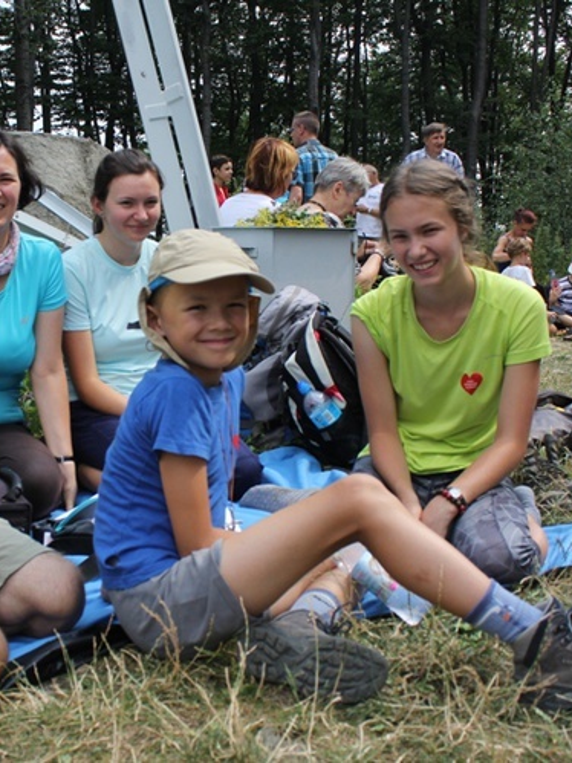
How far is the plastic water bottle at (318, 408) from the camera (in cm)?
413.3
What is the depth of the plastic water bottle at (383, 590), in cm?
250.8
